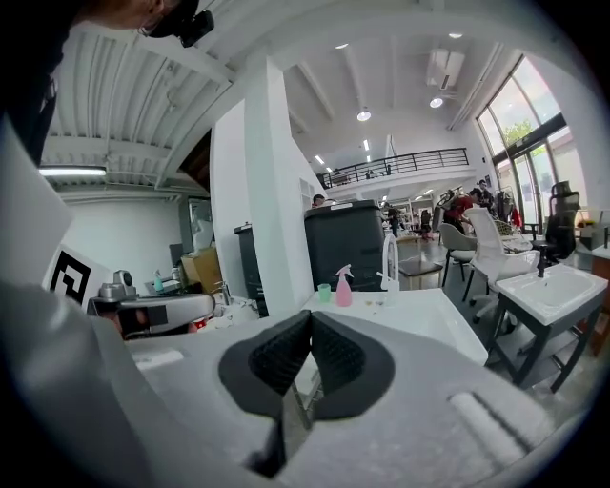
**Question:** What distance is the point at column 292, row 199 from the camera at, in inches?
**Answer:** Roughly 31.6 inches from the viewpoint.

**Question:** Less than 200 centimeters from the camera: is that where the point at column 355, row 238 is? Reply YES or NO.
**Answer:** YES.

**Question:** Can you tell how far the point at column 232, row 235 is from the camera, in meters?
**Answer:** Roughly 1.422 meters.

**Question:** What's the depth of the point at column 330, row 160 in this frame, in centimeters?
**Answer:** I'd estimate 602.1 centimeters.

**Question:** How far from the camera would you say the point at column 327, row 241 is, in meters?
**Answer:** The point at column 327, row 241 sits about 0.921 meters away.

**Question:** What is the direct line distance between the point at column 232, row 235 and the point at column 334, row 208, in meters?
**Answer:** Close to 1.126 meters.

